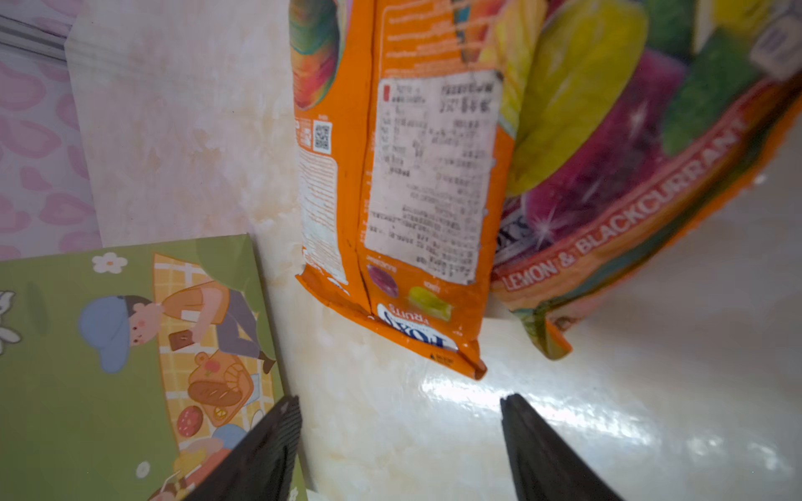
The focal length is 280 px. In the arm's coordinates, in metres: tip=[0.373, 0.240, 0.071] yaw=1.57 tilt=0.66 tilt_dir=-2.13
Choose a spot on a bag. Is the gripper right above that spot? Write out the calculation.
Bag: pixel (661, 87)
Where the gripper would land: (436, 367)
Offset right in the image ≈ 0.062 m
Offset up in the image ≈ 0.088 m
Image right, in the arm's axes = (cos(yaw), sin(yaw)) = (cos(1.57), sin(1.57)) = (0.001, 1.000)
Image up, in the arm's axes = (-sin(yaw), cos(yaw)) = (-1.000, 0.001)
Move = offset right × image right + offset up × image up = 0.062 × (0.001, 1.000) + 0.088 × (-1.000, 0.001) = (-0.088, 0.062) m
Goal = tip + move = (0.373, 0.240) + (-0.088, 0.062) = (0.285, 0.302) m
Distance to move = √((-0.088)² + 0.062²) = 0.108 m
Lined up (within 0.02 m)? 0.108 ≥ 0.02, so no
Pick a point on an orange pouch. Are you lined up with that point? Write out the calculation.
Orange pouch: pixel (410, 75)
Where the gripper would land: (436, 367)
Offset right in the image ≈ -0.001 m
Offset up in the image ≈ 0.102 m
Image right, in the arm's axes = (cos(yaw), sin(yaw)) = (cos(1.57), sin(1.57)) = (0.001, 1.000)
Image up, in the arm's axes = (-sin(yaw), cos(yaw)) = (-1.000, 0.001)
Move = offset right × image right + offset up × image up = -0.001 × (0.001, 1.000) + 0.102 × (-1.000, 0.001) = (-0.102, -0.001) m
Goal = tip + move = (0.373, 0.240) + (-0.102, -0.001) = (0.271, 0.239) m
Distance to move = √((-0.102)² + (-0.001)²) = 0.102 m
Lined up (within 0.02 m)? 0.102 ≥ 0.02, so no
